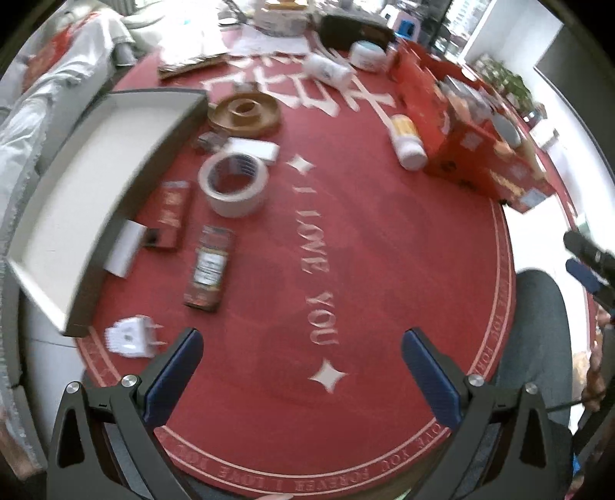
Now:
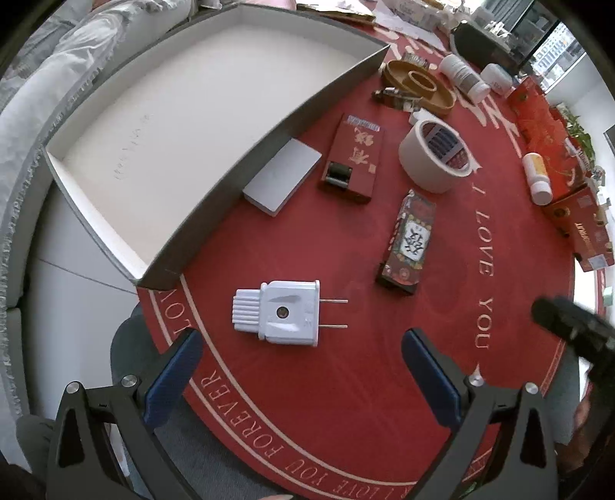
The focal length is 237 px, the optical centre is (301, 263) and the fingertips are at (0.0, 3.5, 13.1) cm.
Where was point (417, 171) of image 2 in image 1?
[215, 207]
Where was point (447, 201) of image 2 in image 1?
[257, 218]
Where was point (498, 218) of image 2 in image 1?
[336, 208]
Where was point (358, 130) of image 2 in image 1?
[168, 193]
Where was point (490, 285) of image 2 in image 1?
[325, 279]
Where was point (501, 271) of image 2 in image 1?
[343, 261]
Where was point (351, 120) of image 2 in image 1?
[163, 186]
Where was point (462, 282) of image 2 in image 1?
[280, 286]
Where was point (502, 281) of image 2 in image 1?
[345, 271]
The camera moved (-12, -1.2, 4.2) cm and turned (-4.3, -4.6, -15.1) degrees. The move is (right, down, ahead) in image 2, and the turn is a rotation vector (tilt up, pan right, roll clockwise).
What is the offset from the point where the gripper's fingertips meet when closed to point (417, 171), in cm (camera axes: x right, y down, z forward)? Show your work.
In image 1: (215, 207)
Lens distortion: too large to triangulate
Depth by eye ≈ 14.0 cm
Right of the camera ≈ 8.0 cm
Down from the camera ≈ -6.3 cm
Offset = (right, down, depth) - fingertips = (8.0, -6.3, 14.0) - (0.0, 3.5, 13.1) = (8.0, -9.8, 0.9) cm
Between the fingers? no
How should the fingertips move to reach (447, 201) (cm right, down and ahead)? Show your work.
In image 1: (257, 218)
Lens distortion: too large to triangulate
Depth by eye ≈ 15.2 cm
Right of the camera ≈ 11.2 cm
Down from the camera ≈ -4.7 cm
Offset = (right, down, depth) - fingertips = (11.2, -4.7, 15.2) - (0.0, 3.5, 13.1) = (11.2, -8.2, 2.1) cm
Between the fingers? no
